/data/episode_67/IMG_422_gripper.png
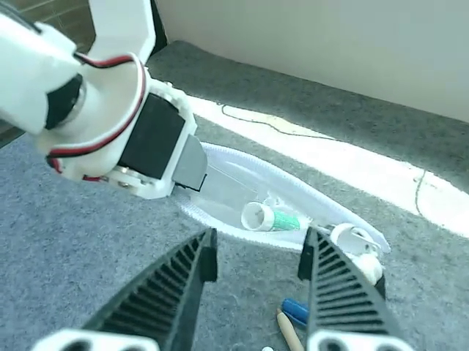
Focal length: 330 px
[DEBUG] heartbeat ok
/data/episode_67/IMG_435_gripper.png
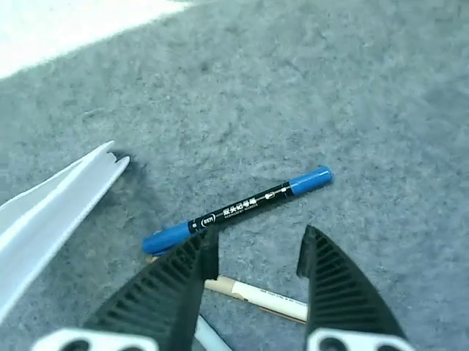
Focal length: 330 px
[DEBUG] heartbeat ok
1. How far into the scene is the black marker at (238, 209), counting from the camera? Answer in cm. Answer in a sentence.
Seen from the camera, the black marker at (238, 209) lies at a depth of 21 cm.
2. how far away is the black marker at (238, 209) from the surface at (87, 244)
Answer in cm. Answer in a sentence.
The direct distance between the surface at (87, 244) and the black marker at (238, 209) works out to 13 cm.
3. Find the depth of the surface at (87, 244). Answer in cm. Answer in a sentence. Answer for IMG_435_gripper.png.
Along the camera's viewing axis, the surface at (87, 244) is 26 cm out.
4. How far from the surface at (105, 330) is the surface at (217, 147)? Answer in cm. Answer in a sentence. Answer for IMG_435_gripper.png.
A string stretched from the surface at (217, 147) to the surface at (105, 330) would measure 16 cm.
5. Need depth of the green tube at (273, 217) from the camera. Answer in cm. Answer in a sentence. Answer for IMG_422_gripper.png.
In camera coordinates, the green tube at (273, 217) has a depth of 20 cm.
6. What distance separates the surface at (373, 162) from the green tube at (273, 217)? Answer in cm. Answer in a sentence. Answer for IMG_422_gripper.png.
The surface at (373, 162) and the green tube at (273, 217) sit about 26 cm from each other.
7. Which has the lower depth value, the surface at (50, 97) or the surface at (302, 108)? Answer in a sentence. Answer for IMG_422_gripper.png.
When the surface at (50, 97) and the surface at (302, 108) are compared by distance to the camera, the closer is the surface at (50, 97).
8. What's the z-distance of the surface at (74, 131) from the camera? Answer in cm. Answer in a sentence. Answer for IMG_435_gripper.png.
The image puts the surface at (74, 131) at a depth of 26 cm.
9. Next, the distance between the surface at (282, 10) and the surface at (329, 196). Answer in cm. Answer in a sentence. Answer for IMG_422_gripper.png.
distance from the surface at (282, 10) to the surface at (329, 196) is roughly 31 cm
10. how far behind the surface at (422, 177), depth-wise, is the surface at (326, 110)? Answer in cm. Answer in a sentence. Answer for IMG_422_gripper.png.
From the viewpoint, the surface at (326, 110) is farther than the surface at (422, 177) by approximately 11 cm.
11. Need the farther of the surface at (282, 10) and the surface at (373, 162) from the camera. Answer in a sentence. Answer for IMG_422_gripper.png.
Ranking the surface at (282, 10) and the surface at (373, 162) by depth, the farther comes out as the surface at (282, 10).
